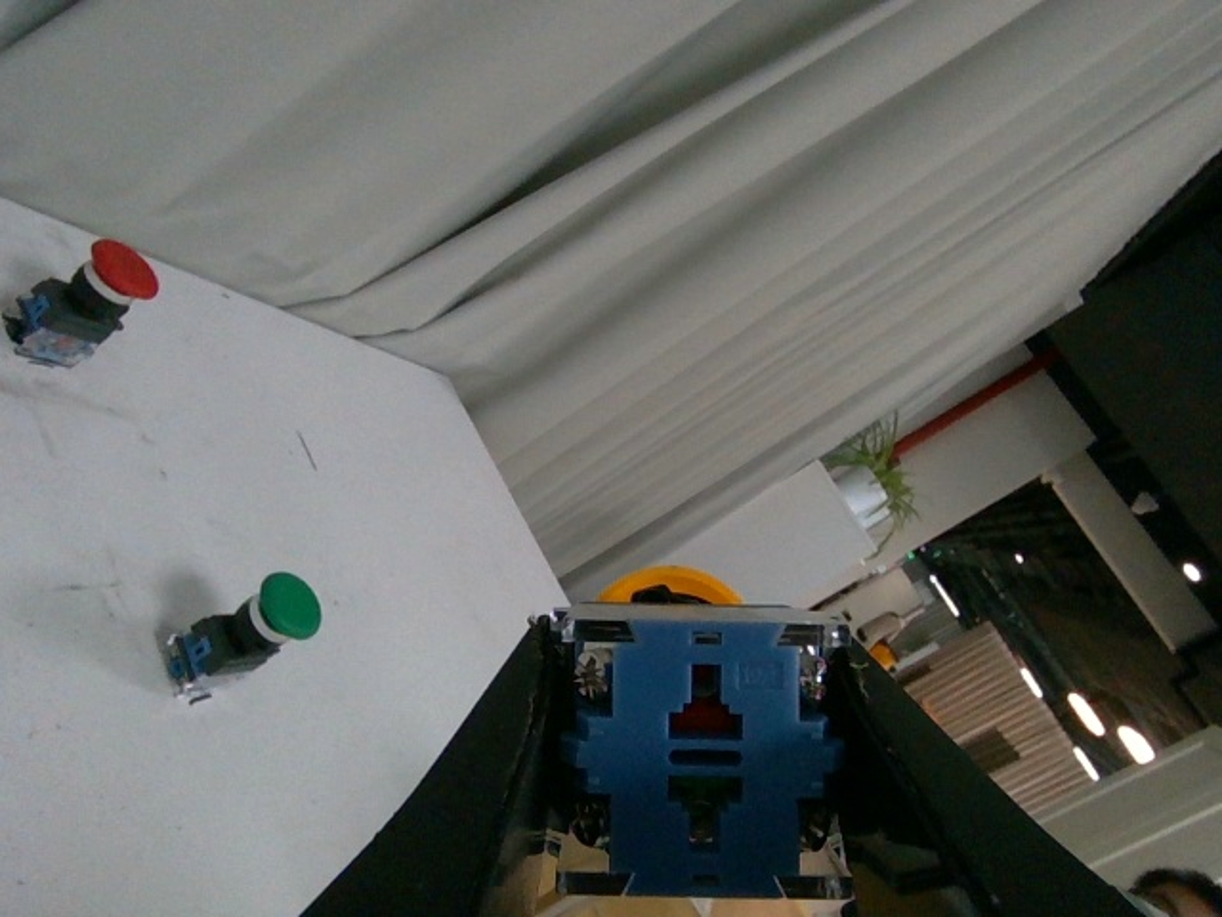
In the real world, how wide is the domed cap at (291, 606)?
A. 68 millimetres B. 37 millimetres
B
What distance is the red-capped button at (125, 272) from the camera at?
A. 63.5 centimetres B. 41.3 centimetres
B
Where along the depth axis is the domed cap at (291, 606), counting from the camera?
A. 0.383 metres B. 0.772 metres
A
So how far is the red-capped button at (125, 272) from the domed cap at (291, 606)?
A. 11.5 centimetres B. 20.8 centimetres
B
